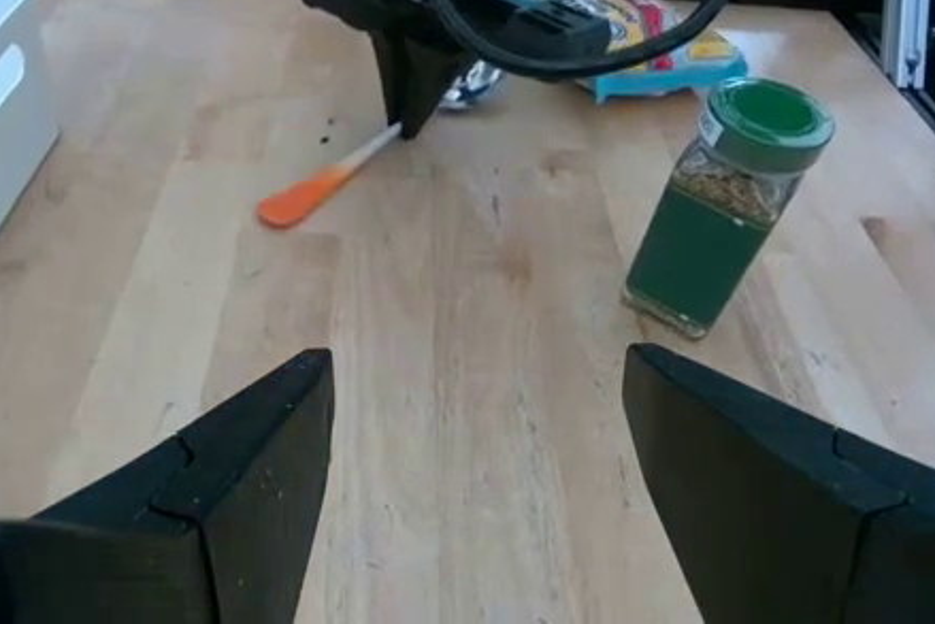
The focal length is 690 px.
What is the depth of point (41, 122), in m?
0.357
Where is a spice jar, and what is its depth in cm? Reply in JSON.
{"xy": [767, 126], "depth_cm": 24.8}
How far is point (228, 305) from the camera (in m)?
0.306
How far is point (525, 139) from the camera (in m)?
0.404
